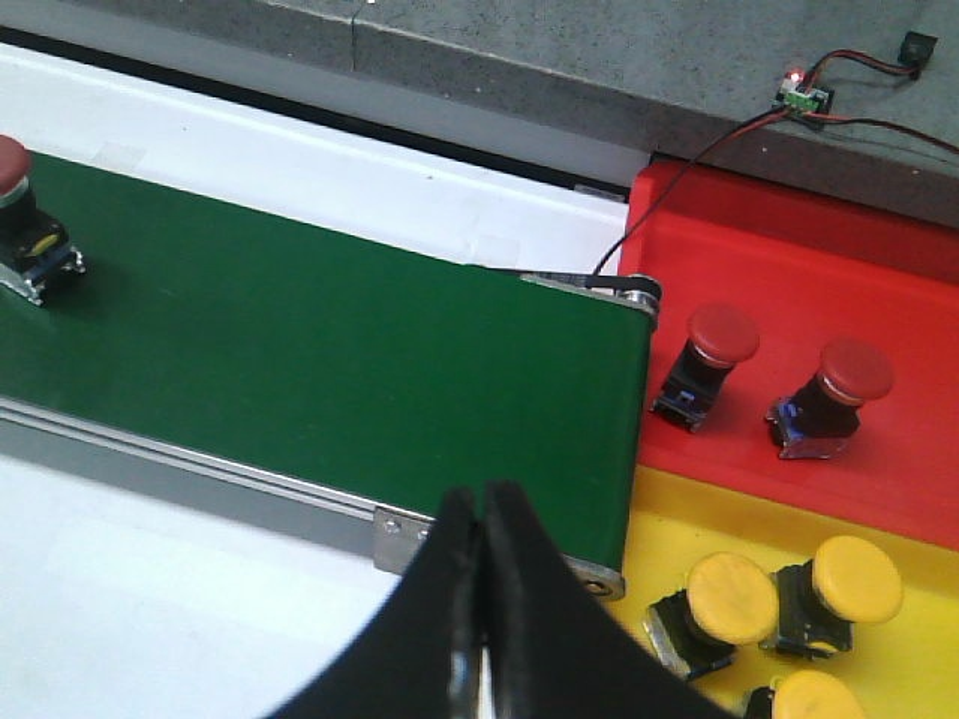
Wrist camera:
<question>Looking at the image, is the yellow tray seen at x=721, y=519 situated on the gripper's left or right?</question>
<answer>From what I can see, right.</answer>
<question>camera to the yellow tray seen at x=721, y=519 distance pls</question>
<answer>It's roughly 39.7 centimetres from the lens.</answer>
